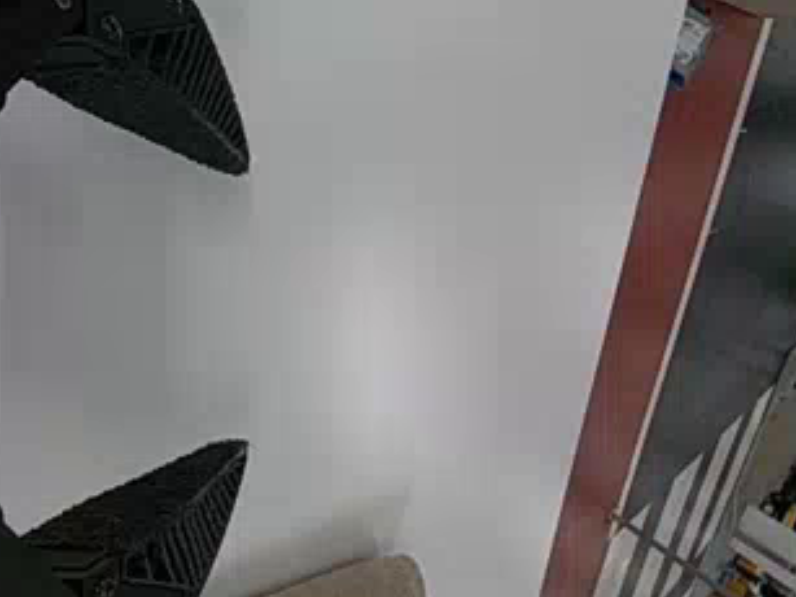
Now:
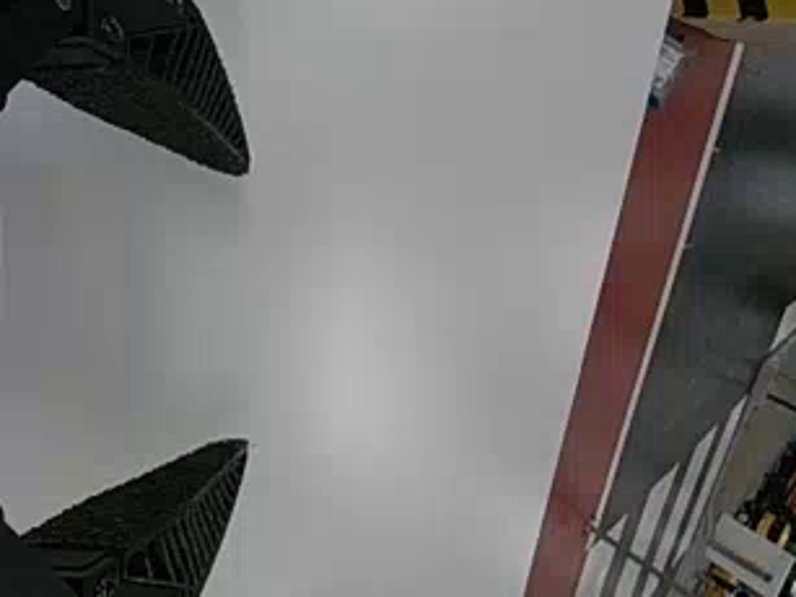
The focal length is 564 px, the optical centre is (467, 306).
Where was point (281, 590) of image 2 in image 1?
[287, 560]
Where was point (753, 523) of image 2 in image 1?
[779, 514]
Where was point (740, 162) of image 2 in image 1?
[767, 144]
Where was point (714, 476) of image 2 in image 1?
[739, 466]
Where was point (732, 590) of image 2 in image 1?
[757, 582]
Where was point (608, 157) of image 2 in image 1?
[629, 112]
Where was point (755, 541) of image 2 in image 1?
[782, 532]
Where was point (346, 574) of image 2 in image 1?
[356, 547]
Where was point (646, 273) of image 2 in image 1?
[670, 259]
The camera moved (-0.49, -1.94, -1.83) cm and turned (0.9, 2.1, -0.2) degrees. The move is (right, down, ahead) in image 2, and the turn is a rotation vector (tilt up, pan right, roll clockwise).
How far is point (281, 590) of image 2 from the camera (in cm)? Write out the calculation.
In image 1: (287, 560)
Lens distortion: small
With the camera's turn undone = (287, 560) rotated by (-0.9, -2.1, 0.2) degrees = (262, 573)
Parallax in x = 262 - 281 = -19 px
Pixels from centre = 262 - 467 = -205 px
Depth = (focal length · move right - pixels from centre · move ahead) / parallax = (564 · (-0.49) - (-205) · (-1.83)) / (-19) = (-276.36 - 375.15) / (-19) = -651.51 / (-19) = 34.3 cm
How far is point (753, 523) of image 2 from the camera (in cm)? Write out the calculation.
In image 1: (779, 514)
Lens distortion: small
With the camera's turn undone = (779, 514) rotated by (-0.9, -2.1, 0.2) degrees = (754, 521)
Parallax in y = 521 - 523 = -2 px, too small to triangulate
Estimated depth ≈ 841.9 cm
